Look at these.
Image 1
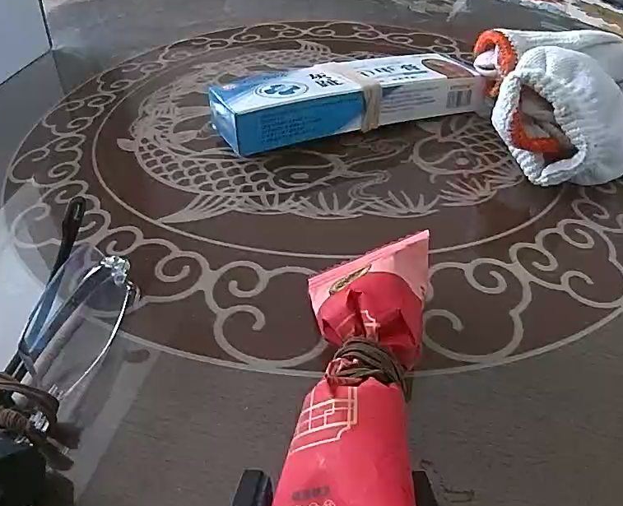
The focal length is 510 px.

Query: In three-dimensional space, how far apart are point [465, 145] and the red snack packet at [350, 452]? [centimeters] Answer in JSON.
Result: {"estimate_cm": 19}
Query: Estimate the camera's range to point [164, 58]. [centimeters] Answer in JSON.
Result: {"estimate_cm": 35}
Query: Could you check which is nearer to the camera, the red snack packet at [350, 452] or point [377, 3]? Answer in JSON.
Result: {"estimate": "red snack packet at [350, 452]"}
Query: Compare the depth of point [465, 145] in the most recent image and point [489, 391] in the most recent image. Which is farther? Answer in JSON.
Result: {"estimate": "point [465, 145] in the most recent image"}
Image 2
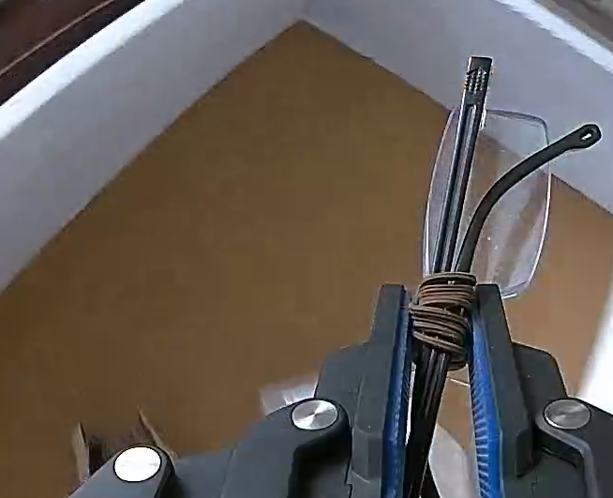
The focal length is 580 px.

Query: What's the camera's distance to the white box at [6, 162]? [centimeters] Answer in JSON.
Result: {"estimate_cm": 22}
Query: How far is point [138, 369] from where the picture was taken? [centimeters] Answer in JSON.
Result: {"estimate_cm": 28}
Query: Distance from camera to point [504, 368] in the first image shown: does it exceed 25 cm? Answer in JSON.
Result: {"estimate": false}
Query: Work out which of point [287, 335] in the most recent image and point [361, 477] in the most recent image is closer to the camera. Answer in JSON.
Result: {"estimate": "point [361, 477] in the most recent image"}
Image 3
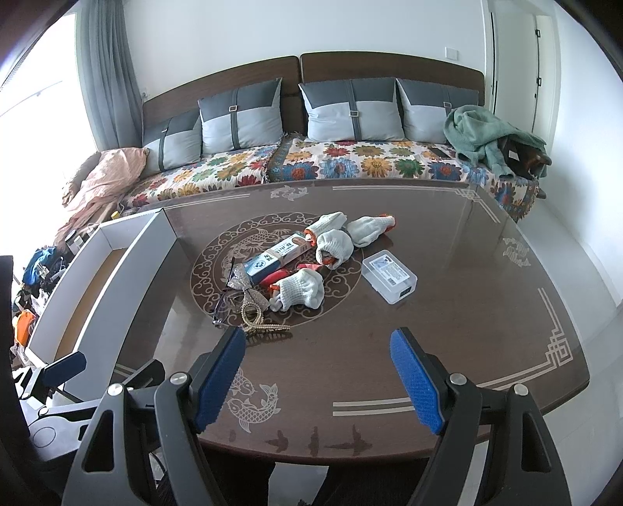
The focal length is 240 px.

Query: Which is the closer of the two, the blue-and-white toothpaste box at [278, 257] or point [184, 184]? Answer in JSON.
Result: {"estimate": "blue-and-white toothpaste box at [278, 257]"}
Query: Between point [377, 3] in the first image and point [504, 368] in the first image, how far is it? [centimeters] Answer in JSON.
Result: {"estimate_cm": 40}
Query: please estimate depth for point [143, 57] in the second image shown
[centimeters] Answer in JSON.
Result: {"estimate_cm": 27}
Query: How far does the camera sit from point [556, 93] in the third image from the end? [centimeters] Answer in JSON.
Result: {"estimate_cm": 19}
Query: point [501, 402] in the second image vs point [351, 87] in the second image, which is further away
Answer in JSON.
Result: {"estimate": "point [351, 87] in the second image"}
